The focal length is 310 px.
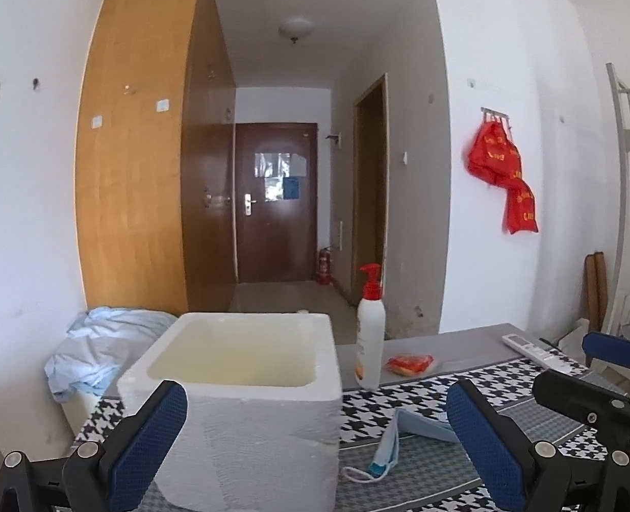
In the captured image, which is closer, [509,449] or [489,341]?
[509,449]

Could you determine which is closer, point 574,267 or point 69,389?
point 69,389

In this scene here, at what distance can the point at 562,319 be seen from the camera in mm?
1731

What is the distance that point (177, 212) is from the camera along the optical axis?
1.339 m

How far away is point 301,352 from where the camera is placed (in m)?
0.355

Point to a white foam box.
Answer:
(242,415)

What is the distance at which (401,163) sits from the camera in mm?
1969

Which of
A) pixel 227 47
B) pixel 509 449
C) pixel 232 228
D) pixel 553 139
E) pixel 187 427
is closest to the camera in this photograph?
pixel 509 449

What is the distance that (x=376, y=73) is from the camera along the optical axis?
222.8cm

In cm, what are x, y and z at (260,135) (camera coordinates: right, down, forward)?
(-67.2, -153.2, 371.5)

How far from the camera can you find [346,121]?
3.166 metres

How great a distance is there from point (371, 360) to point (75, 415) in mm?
1242

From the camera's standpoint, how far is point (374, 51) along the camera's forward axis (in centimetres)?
222.9

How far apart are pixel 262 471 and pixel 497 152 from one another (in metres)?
1.595

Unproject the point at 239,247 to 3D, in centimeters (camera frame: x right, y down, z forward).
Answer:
(-95.1, -11.8, 389.6)

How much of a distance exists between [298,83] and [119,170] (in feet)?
9.772

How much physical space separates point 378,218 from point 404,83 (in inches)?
50.30

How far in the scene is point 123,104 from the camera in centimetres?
119.1
